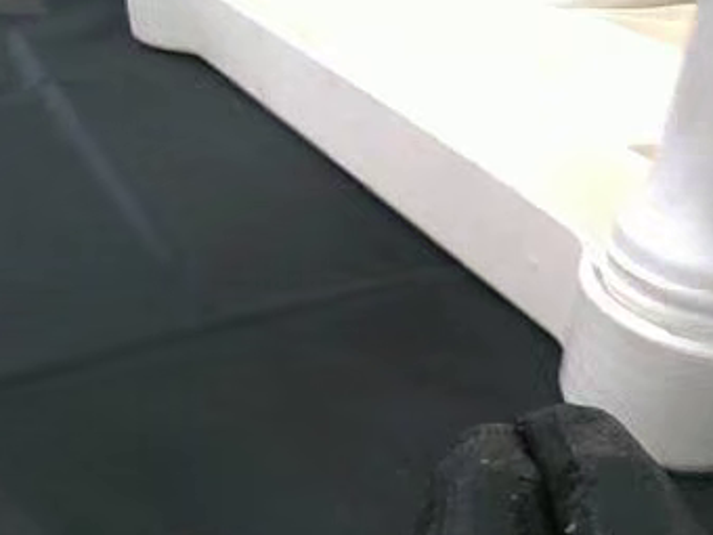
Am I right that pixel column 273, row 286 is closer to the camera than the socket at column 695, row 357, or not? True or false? False.
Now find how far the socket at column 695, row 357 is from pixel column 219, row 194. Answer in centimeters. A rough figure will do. 18 centimeters.
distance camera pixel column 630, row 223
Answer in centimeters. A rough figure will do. 18 centimeters.
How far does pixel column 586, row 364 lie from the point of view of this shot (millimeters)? 197 millimeters.
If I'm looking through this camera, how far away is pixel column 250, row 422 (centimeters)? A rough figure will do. 21 centimeters.
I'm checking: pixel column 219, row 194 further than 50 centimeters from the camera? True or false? False.
